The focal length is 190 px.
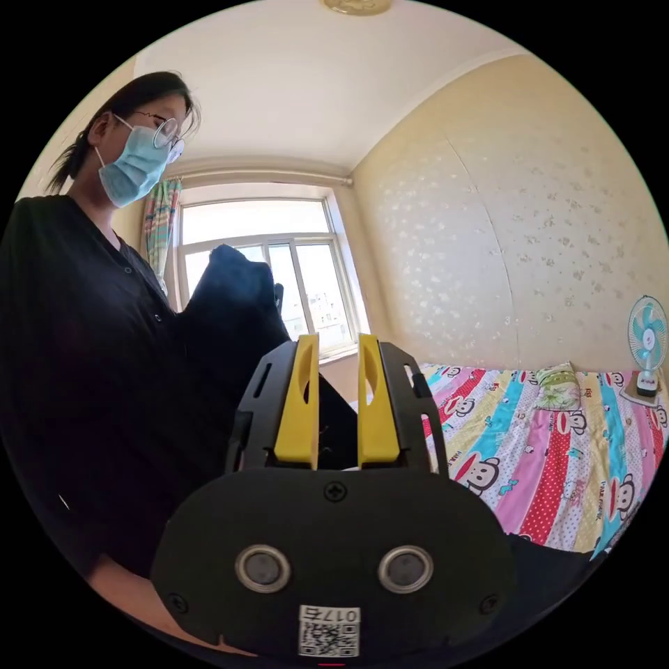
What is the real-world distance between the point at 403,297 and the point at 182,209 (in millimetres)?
2594

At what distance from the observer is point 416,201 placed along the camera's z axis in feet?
4.68

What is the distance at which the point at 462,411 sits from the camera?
36.90 inches

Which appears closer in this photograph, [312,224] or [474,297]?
[474,297]

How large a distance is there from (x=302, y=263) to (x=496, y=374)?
7.030ft

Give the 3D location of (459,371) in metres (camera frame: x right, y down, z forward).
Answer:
(1.070, 0.244, 1.440)

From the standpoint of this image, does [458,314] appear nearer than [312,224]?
Yes

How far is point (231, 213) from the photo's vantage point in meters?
1.67

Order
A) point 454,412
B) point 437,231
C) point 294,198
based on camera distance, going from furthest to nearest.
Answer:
point 294,198
point 437,231
point 454,412

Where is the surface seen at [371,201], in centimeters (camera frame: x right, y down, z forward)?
(43.6, -160.0, 186.0)

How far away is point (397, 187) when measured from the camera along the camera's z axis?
5.002 ft

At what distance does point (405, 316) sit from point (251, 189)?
2175 millimetres

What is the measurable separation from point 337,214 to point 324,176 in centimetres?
50.6

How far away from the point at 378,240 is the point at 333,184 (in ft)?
2.98

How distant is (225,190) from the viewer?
4.866 ft

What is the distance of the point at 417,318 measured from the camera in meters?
1.84

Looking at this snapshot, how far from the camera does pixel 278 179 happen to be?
1.61m

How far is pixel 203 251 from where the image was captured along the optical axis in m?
1.53

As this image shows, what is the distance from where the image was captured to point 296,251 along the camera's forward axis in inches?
78.32

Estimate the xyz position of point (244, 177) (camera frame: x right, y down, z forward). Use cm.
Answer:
(-92.1, -171.0, 146.2)

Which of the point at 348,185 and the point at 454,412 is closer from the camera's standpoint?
the point at 454,412

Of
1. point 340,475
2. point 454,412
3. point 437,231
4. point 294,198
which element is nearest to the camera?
point 340,475

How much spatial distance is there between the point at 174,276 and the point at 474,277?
252.7 cm
